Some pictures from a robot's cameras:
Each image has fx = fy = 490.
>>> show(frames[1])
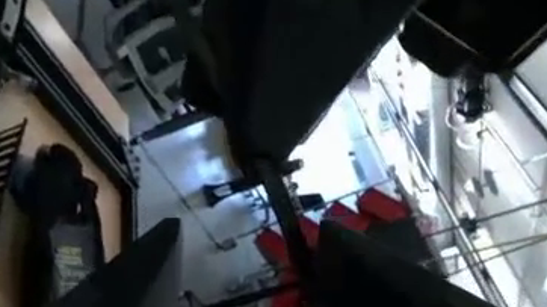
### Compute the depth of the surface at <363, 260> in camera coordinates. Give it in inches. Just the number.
3.2

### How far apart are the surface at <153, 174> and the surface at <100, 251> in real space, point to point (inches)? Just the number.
109.3

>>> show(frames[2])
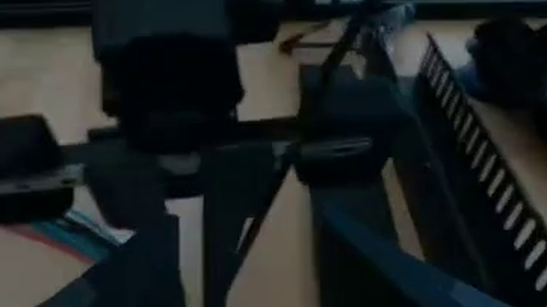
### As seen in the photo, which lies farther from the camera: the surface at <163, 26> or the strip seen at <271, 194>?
strip seen at <271, 194>

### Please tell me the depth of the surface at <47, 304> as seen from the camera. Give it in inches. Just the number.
2.5

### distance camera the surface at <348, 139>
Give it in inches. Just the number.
8.5

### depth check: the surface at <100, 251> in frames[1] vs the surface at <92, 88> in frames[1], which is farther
surface at <92, 88> in frames[1]

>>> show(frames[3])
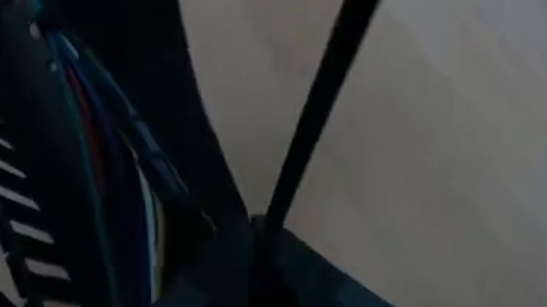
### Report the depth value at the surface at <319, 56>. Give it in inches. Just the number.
7.5

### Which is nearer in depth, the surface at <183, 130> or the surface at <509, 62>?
surface at <183, 130>

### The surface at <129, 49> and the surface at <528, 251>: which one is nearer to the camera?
surface at <129, 49>

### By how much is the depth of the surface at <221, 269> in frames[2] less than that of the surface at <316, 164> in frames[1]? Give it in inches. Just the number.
189.2

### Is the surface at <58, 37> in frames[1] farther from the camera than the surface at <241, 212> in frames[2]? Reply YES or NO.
YES.

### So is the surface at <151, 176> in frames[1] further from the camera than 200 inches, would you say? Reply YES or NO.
NO.

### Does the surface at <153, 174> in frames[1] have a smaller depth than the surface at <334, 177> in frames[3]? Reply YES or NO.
NO.

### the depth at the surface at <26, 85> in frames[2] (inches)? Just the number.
16.5

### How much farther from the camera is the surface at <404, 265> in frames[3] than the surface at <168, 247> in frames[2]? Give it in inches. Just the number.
2.8

